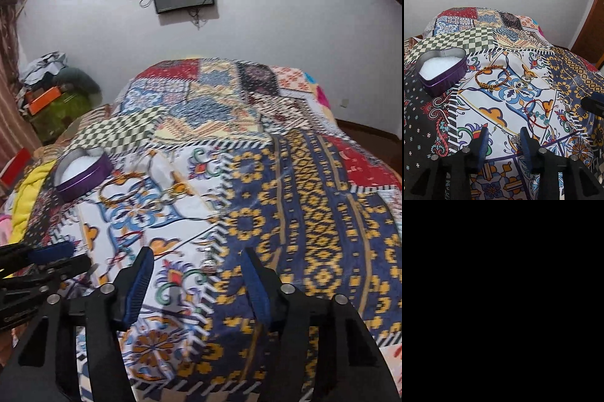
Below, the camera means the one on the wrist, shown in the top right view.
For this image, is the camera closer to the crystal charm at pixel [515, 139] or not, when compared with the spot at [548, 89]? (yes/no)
yes
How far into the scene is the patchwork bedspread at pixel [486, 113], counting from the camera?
Close to 14.1 centimeters.
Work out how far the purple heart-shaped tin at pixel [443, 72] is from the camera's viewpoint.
Maybe 13.1 centimeters.
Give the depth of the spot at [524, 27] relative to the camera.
57.9 centimeters or so.
